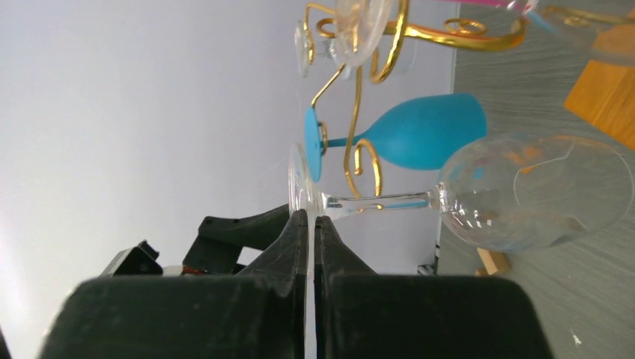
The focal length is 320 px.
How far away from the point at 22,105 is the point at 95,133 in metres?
0.12

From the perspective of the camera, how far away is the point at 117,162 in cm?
60.8

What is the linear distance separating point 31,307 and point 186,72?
1.866 ft

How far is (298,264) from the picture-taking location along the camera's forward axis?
0.08 metres

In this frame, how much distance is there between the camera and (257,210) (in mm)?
693

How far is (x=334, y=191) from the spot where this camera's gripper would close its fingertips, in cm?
57.3

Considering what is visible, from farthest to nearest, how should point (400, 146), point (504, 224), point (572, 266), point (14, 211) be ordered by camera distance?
point (14, 211) > point (572, 266) > point (400, 146) > point (504, 224)

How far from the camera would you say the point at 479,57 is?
1.810 feet

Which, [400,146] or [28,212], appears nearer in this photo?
[400,146]

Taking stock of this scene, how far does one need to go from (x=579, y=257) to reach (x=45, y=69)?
858 millimetres

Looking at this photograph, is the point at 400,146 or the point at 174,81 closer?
the point at 400,146

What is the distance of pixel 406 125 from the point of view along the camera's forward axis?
12.18 inches

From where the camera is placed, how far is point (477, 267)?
60.4cm

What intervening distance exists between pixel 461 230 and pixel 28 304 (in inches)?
33.18

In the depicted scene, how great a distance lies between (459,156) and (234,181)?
55.3 centimetres

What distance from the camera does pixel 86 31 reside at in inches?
21.40

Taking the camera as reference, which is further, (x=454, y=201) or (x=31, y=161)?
(x=31, y=161)

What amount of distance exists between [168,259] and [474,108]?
2.101ft

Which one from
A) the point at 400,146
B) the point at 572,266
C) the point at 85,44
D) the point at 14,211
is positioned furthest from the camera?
the point at 14,211

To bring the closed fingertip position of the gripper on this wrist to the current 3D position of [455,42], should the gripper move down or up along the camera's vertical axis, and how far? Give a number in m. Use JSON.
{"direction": "up", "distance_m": 0.113}

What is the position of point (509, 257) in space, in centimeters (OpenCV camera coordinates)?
(31.1, 12.6, 52.4)

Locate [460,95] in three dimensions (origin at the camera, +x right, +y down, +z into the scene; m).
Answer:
(0.144, -0.087, 0.329)

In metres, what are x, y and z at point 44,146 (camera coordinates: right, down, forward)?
(-0.493, -0.062, 0.575)

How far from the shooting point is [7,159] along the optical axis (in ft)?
1.86

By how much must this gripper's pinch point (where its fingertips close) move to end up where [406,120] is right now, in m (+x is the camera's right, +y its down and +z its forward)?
(0.087, -0.074, 0.162)

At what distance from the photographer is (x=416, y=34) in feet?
0.76

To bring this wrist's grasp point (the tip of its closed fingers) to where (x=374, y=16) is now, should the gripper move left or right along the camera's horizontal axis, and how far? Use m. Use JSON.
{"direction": "right", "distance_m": 0.024}
